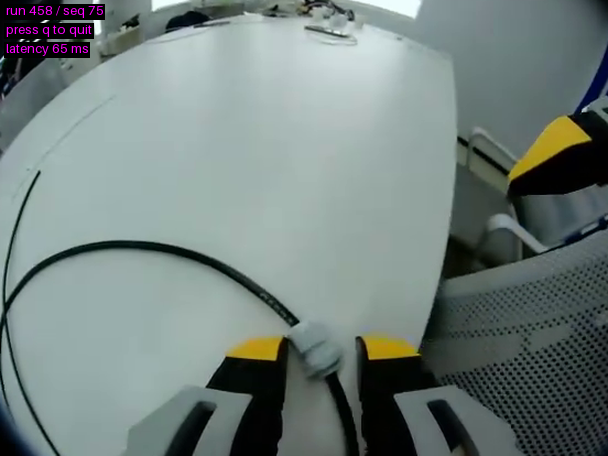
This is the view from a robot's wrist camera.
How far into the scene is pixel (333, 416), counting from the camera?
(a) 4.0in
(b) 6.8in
a
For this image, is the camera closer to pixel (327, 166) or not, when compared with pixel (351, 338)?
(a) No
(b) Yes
a
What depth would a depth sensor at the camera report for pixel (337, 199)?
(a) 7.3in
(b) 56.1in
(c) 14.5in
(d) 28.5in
a
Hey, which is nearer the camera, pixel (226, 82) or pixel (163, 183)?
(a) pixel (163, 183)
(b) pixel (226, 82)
a
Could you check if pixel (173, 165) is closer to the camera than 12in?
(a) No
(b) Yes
b
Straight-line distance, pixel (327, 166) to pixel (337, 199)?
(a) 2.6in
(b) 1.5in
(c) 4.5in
b
